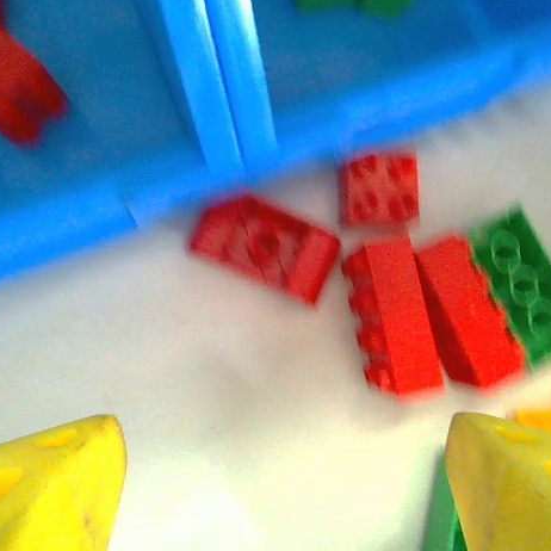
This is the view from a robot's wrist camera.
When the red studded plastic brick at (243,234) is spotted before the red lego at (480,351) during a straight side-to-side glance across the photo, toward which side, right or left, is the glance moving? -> Right
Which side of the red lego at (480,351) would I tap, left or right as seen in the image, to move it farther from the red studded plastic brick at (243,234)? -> Left
